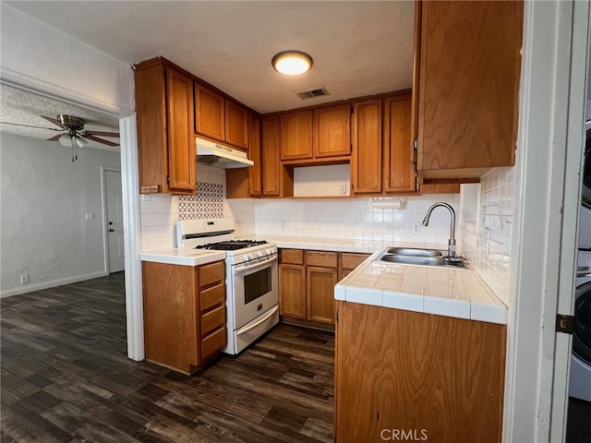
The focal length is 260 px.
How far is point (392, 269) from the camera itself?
1.52m

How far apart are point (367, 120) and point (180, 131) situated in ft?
5.80

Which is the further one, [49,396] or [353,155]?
[353,155]

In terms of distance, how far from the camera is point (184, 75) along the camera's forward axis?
2.16 meters

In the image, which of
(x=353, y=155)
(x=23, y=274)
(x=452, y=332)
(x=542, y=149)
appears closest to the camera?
(x=542, y=149)

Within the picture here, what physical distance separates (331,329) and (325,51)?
2460 millimetres

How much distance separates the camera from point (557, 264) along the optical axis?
0.79 metres

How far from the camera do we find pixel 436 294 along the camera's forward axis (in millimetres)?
1057

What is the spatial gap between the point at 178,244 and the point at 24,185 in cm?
334

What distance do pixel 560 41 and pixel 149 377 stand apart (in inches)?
109

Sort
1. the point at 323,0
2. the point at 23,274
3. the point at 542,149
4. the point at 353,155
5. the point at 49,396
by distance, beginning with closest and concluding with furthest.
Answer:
the point at 542,149 → the point at 323,0 → the point at 49,396 → the point at 353,155 → the point at 23,274

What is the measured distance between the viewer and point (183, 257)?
197 cm

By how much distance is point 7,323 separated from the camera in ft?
9.52

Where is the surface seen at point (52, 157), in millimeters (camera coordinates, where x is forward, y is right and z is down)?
(4188, -3871, -1021)

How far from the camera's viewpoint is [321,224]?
3.21 m

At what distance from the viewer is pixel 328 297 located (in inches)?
104

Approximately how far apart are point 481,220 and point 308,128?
1.99 metres

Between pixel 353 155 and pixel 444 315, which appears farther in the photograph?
pixel 353 155

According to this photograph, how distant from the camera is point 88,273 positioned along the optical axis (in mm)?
4648

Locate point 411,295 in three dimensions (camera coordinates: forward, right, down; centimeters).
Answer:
(106, 47, 30)

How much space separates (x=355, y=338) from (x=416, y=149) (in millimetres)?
850

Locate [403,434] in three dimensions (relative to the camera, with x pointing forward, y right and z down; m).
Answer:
(1.09, 0.45, 0.88)

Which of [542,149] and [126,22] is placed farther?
[126,22]
